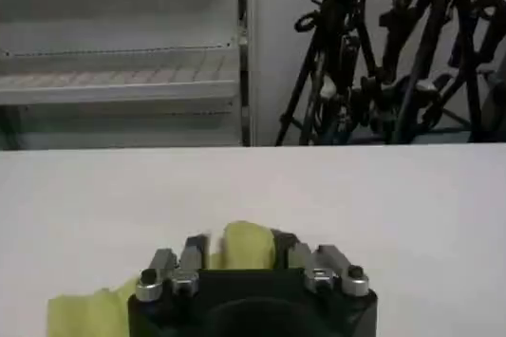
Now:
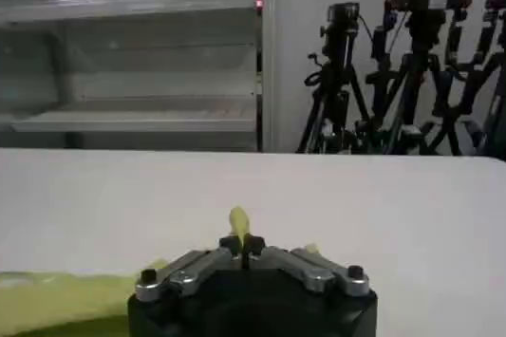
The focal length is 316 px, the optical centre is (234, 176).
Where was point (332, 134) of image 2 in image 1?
[336, 95]
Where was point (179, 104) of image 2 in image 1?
[137, 61]
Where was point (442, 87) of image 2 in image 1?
[468, 29]
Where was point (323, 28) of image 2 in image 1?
out of view
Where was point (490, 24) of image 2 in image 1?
out of view
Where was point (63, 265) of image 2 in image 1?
out of view
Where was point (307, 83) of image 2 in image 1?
[298, 27]
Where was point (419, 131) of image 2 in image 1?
[433, 87]
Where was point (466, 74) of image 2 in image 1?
[492, 10]
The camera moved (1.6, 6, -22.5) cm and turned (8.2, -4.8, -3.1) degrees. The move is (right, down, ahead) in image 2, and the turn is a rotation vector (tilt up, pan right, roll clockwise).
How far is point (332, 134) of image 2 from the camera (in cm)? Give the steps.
In image 1: (336, 95)
Lens distortion: small
With the camera's turn undone = (336, 95) rotated by (-8.2, 4.8, 3.1) degrees = (366, 146)
Parallax in x = 366 - 332 = 34 px
Pixels from centre = 366 - 234 = 132 px
Depth = (focal length · move right - pixels from centre · move ahead) / parallax = (316 · 1.6 - 132 · (-22.5)) / 34 = (505.6 - (-2970)) / 34 = 3475.6 / 34 = 102.2 cm
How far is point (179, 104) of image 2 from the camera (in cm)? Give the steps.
In image 1: (137, 61)
Lens distortion: small
With the camera's turn undone = (137, 61) rotated by (-8.2, 4.8, 3.1) degrees = (173, 108)
Parallax in x = 173 - 179 = -6 px, too small to triangulate
Depth ≈ 127.4 cm
